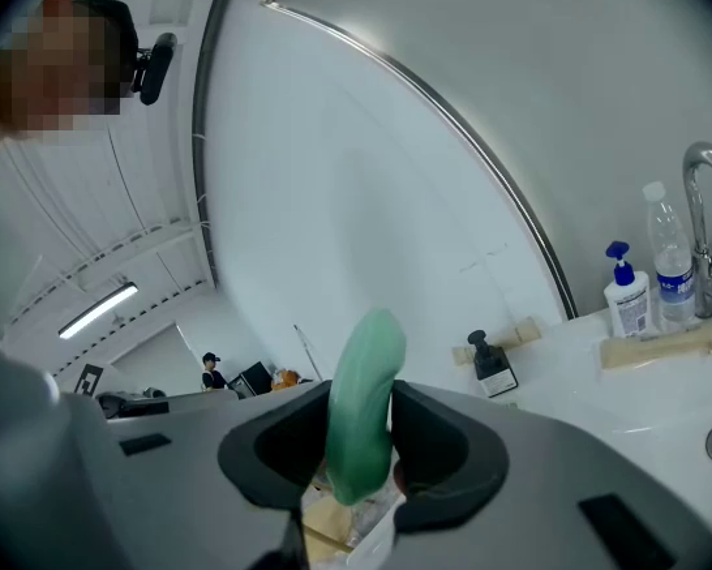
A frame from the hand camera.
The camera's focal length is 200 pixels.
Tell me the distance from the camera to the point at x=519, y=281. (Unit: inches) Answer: 12.1
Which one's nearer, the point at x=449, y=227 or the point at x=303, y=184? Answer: point at x=449, y=227
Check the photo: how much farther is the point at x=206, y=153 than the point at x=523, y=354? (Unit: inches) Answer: 34.5
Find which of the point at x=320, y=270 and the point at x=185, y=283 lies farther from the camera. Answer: point at x=185, y=283
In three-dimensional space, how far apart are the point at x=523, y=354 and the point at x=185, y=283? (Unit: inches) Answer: 177.0
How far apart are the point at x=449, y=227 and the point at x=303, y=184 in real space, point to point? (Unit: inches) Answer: 19.0
